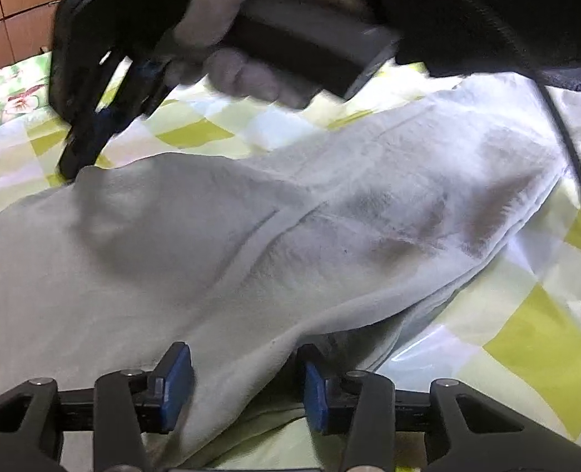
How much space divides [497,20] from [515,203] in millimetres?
109

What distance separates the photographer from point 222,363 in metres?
0.14

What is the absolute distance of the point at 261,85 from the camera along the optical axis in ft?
0.59

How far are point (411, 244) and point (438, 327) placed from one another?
0.166 feet

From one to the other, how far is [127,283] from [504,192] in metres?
0.22

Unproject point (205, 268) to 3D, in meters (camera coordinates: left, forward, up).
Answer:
(0.037, 0.180, -0.014)

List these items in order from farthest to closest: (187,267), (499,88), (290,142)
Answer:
(499,88) > (290,142) > (187,267)

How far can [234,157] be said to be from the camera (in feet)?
1.00

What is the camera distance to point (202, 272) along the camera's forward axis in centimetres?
17.8

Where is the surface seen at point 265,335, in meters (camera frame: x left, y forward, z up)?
(0.009, 0.148, -0.036)

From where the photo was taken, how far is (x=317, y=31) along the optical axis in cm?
16.0

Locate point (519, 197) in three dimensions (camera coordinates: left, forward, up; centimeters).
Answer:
(-13.7, 22.0, 2.4)

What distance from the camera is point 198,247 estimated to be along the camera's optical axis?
0.19 metres

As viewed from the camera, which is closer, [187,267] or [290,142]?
[187,267]

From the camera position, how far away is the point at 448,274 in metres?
0.17

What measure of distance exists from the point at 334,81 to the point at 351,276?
8.3 centimetres

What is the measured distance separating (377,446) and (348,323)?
0.238ft

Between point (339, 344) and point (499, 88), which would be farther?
point (499, 88)

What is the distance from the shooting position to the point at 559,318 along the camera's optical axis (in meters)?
0.15

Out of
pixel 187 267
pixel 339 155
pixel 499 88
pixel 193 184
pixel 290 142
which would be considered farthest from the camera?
pixel 499 88

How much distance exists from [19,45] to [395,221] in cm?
224.1

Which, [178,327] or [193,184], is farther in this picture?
[193,184]

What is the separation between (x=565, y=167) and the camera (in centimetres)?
23.6
